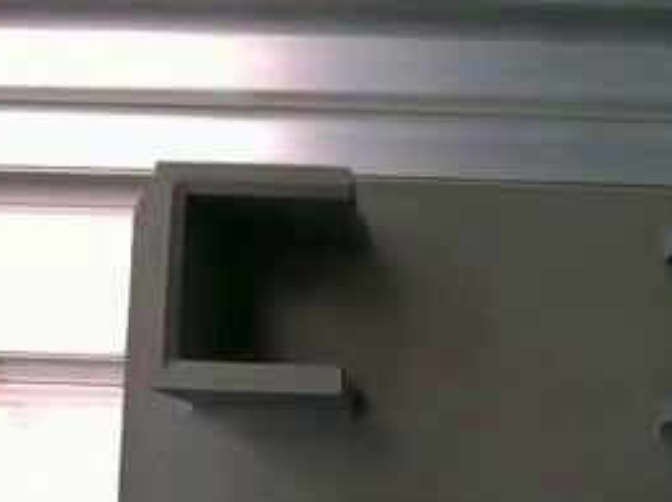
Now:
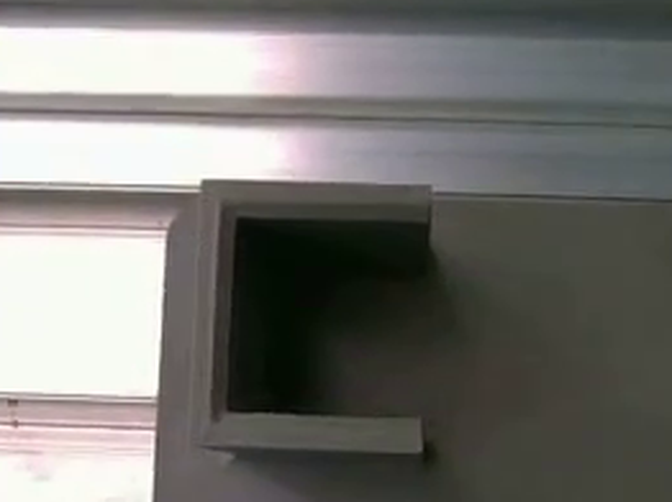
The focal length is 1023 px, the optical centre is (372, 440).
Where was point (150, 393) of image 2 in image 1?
[119, 352]
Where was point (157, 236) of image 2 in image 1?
[127, 213]
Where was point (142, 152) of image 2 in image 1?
[114, 139]
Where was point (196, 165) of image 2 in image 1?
[159, 150]
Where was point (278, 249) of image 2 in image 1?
[229, 224]
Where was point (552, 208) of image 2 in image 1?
[474, 190]
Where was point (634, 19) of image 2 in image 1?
[551, 22]
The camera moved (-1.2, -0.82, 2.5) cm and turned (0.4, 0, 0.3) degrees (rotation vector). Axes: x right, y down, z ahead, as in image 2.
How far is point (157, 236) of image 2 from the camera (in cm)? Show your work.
In image 1: (127, 213)
Lens distortion: small
Without the rotation = (127, 213) rotated by (-0.4, 0, -0.3) degrees = (126, 222)
Parallax in x = 126 - 157 = -31 px
Pixels from centre = 126 - 372 = -246 px
Depth = (focal length × move right - pixels from centre × move ahead) / parallax = (1023 × (-1.2) - (-246) × 2.5) / (-31) = (-1227.6 - (-615)) / (-31) = -612.6 / (-31) = 19.8 cm
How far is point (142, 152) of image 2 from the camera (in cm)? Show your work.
In image 1: (114, 139)
Lens distortion: small
Without the rotation = (114, 139) rotated by (-0.4, 0, -0.3) degrees = (113, 148)
Parallax in x = 113 - 142 = -29 px
Pixels from centre = 113 - 372 = -259 px
Depth = (focal length × move right - pixels from centre × move ahead) / parallax = (1023 × (-1.2) - (-259) × 2.5) / (-29) = (-1227.6 - (-647.5)) / (-29) = -580.1 / (-29) = 20.0 cm
